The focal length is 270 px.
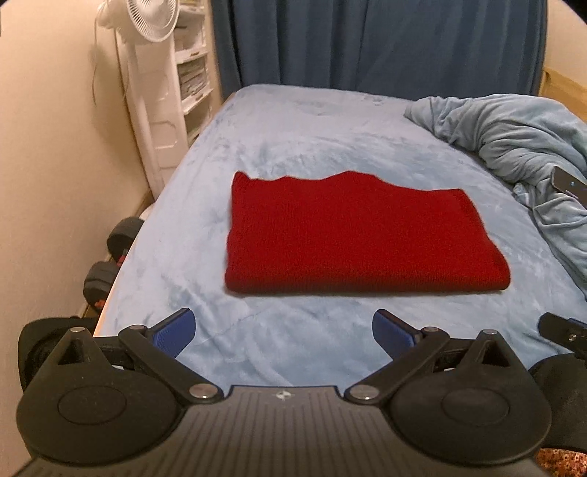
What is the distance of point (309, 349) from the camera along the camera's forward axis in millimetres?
321

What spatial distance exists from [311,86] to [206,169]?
1.007 metres

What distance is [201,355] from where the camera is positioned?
0.997ft

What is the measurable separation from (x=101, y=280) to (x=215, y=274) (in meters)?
0.562

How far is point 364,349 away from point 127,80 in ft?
3.987

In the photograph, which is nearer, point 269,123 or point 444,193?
point 444,193

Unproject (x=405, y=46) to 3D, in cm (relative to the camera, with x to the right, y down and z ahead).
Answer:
(61.7, -104.9, 104.8)

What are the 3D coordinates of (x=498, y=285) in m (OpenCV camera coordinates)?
(0.372, 0.071, 0.373)

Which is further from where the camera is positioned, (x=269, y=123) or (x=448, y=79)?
(x=448, y=79)

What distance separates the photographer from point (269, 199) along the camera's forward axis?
0.489m

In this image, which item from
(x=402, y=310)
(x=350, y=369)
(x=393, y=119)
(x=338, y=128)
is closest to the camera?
(x=350, y=369)

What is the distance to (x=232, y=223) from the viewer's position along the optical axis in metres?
0.430

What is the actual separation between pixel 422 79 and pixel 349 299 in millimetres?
1431

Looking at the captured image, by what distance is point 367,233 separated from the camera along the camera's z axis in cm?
44.9

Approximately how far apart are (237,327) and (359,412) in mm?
302

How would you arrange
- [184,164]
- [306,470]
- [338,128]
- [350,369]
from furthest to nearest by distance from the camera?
1. [338,128]
2. [184,164]
3. [350,369]
4. [306,470]

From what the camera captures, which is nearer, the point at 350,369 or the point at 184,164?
the point at 350,369

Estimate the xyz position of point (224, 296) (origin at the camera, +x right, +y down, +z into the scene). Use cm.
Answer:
(-8.9, 7.2, 37.1)

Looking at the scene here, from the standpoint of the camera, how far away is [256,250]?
1.287 feet

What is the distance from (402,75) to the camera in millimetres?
1174

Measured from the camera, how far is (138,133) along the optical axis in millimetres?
988

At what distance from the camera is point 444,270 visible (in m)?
0.387

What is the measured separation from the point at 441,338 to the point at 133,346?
0.109 m
